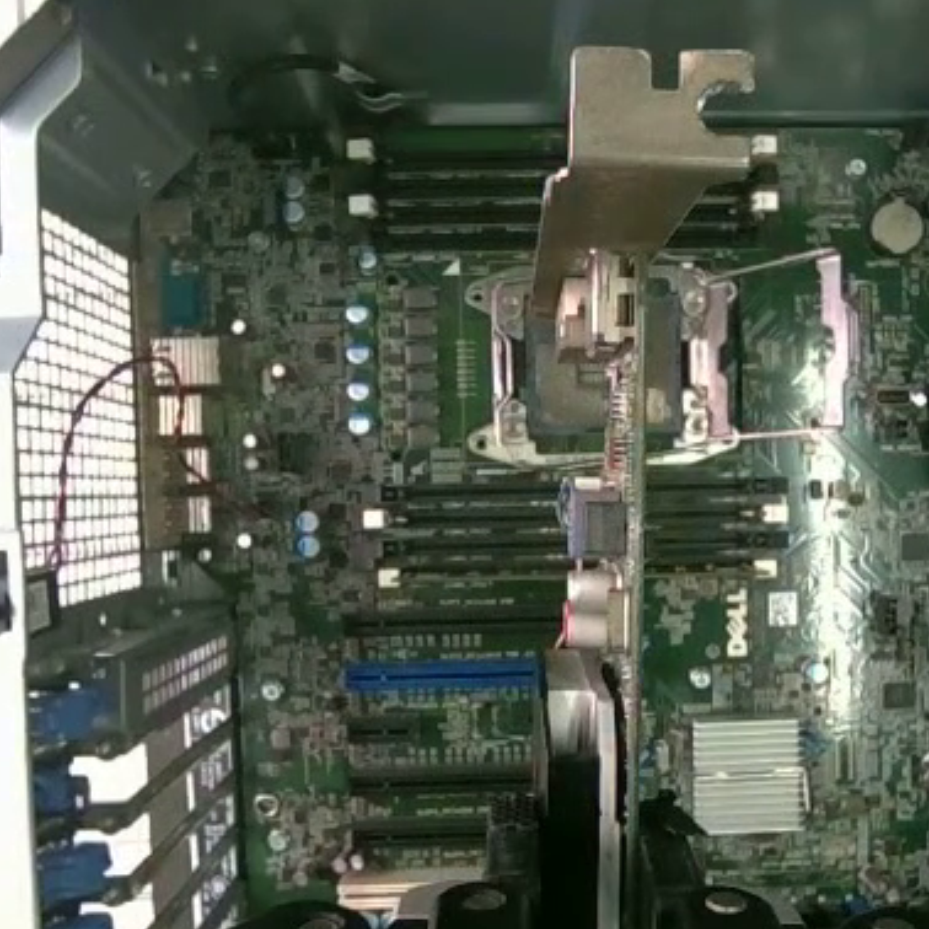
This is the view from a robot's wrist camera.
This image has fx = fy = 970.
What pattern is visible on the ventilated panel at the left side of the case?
The panel has a grid of small, roughly square openings.
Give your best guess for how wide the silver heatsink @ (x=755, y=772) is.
44 mm
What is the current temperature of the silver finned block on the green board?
Its temperature cannot be determined from the photo.
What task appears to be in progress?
Installing or removing an expansion card.
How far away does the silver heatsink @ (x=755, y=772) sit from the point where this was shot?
373 mm
